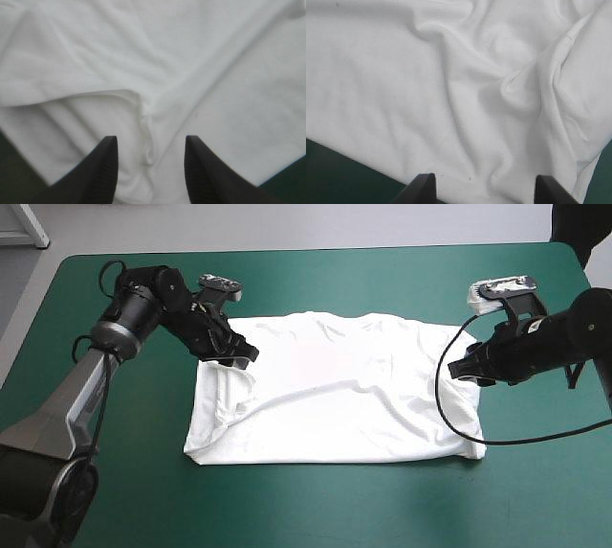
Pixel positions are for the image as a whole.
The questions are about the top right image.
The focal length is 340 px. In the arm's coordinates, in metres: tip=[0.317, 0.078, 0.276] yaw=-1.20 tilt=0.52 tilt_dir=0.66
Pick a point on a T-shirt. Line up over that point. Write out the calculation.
T-shirt: pixel (537, 98)
Where the gripper would land: (514, 173)
Offset right in the image ≈ 0.019 m
Offset up in the image ≈ 0.063 m
Image right, in the arm's axes = (cos(yaw), sin(yaw)) = (cos(-1.20), sin(-1.20)) = (0.362, -0.932)
Image up, in the arm's axes = (-sin(yaw), cos(yaw)) = (0.932, 0.362)
Move = offset right × image right + offset up × image up = 0.019 × (0.362, -0.932) + 0.063 × (0.932, 0.362) = (0.066, 0.005) m
Goal = tip + move = (0.317, 0.078) + (0.066, 0.005) = (0.383, 0.083) m
Length of the move = √(0.066² + 0.005²) = 0.066 m
Lined up already (within 0.02 m)? 0.066 ≥ 0.02, so no
